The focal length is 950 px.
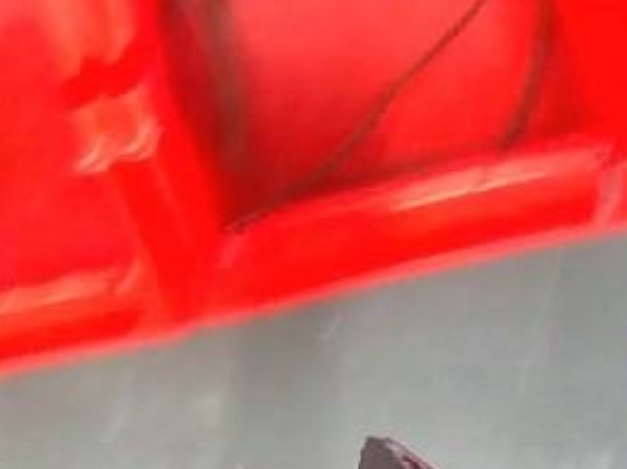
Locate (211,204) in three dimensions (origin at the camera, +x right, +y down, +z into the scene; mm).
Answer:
(-26, -7, 241)

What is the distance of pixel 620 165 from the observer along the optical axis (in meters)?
0.229

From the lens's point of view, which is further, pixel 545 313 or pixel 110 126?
pixel 545 313

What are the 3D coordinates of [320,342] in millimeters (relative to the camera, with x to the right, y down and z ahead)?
(2, 32, 278)

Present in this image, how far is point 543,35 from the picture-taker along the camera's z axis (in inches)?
10.83

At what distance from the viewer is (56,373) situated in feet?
0.923

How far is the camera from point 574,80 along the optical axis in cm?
26.3

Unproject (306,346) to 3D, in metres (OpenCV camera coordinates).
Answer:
(-0.003, 0.033, 0.278)

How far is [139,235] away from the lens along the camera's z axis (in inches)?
8.62

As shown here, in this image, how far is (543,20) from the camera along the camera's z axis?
0.902 ft

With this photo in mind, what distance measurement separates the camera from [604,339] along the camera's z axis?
0.897 ft

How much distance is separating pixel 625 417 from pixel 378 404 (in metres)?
0.068

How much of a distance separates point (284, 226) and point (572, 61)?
0.292 feet

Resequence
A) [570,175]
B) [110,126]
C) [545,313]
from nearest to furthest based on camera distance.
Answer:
[110,126], [570,175], [545,313]

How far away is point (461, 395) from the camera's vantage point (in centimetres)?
27.4

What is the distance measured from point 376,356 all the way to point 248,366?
0.123ft

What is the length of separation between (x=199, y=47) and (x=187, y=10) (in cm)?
1.1

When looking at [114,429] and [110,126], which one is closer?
[110,126]

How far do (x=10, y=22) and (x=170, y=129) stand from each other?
0.102 m

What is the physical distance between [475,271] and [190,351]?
0.086 meters

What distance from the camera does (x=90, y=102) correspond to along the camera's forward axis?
0.205 meters

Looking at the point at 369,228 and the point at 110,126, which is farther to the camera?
the point at 369,228

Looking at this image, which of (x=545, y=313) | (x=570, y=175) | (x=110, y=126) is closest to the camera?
(x=110, y=126)
